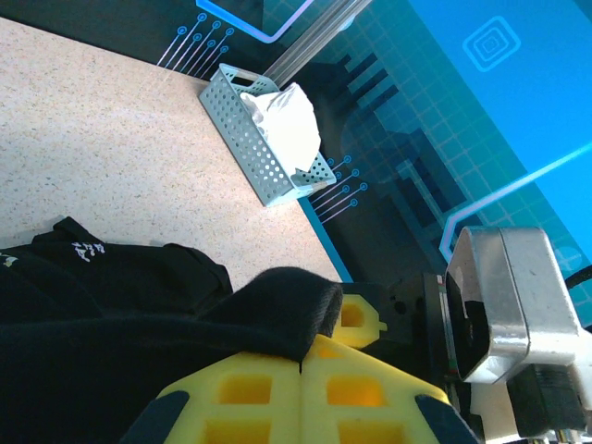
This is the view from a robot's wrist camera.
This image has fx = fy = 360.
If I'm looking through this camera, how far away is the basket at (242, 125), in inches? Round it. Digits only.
27

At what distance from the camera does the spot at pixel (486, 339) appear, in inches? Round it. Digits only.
4

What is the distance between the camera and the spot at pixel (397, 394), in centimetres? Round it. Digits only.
6

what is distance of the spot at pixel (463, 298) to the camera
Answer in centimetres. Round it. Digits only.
13

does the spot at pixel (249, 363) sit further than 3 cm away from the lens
Yes

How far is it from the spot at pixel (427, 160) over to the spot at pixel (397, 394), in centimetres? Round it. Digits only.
73

